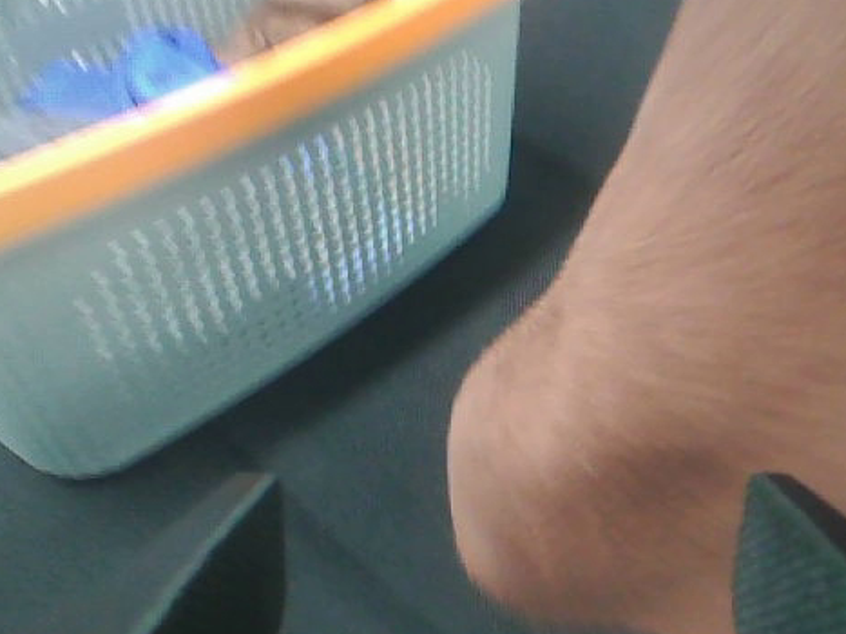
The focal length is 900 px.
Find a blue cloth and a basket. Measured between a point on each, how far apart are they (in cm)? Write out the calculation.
Blue cloth: pixel (162, 62), depth ≈ 56.1 cm
Basket: pixel (142, 267), depth ≈ 37.9 cm
Gap in the image plane ≈ 14.7 cm
Depth gap = 56.1 − 37.9 = 18.2 cm
Total distance = √(gap in the image plane² + depth gap²) = √(14.7² + 18.2²) = 23.4 cm
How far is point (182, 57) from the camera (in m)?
0.567
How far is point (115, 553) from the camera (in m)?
0.427
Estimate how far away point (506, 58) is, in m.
0.502
